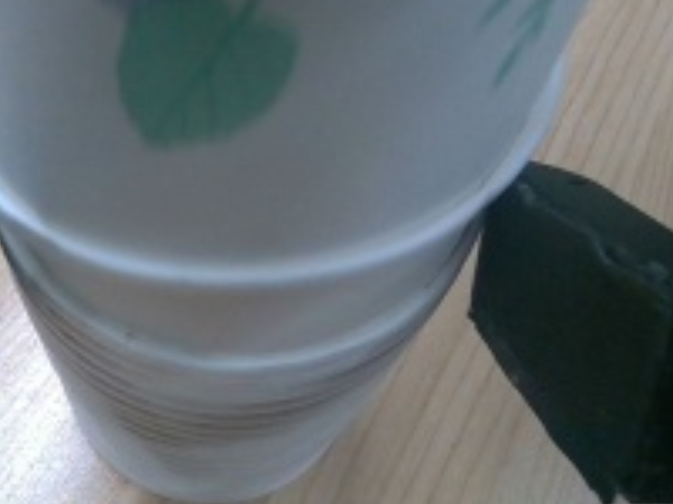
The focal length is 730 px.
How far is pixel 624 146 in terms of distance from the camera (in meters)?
0.24

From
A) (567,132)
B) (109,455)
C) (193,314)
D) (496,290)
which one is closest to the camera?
(193,314)

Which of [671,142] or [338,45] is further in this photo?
[671,142]

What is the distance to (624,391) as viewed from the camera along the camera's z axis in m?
0.07

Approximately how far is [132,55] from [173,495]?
13.6 cm

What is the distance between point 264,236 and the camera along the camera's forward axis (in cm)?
6.1

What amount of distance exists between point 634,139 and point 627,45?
40 millimetres

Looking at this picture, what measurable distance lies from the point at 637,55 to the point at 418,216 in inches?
8.76

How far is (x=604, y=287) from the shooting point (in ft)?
0.25

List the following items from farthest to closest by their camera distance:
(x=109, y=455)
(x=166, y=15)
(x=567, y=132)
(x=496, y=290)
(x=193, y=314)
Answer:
(x=567, y=132) > (x=109, y=455) > (x=496, y=290) > (x=193, y=314) > (x=166, y=15)

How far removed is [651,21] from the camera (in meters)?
0.27

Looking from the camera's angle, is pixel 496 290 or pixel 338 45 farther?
pixel 496 290

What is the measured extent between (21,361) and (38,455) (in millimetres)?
24

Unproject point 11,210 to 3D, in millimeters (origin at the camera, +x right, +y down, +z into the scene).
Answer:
(-31, -4, 66)

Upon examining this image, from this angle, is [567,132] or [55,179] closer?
[55,179]

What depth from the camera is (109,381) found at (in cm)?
8.8

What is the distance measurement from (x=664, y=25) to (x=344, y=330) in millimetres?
237

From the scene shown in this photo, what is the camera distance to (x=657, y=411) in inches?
2.86

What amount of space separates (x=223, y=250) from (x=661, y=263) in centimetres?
4.1

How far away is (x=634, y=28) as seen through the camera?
26.8 cm

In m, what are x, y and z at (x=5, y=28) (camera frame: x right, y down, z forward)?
(-0.024, -0.016, 0.048)

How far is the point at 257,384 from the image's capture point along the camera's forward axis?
3.21 inches

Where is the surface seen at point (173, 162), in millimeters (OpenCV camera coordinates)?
(-12, -7, 54)
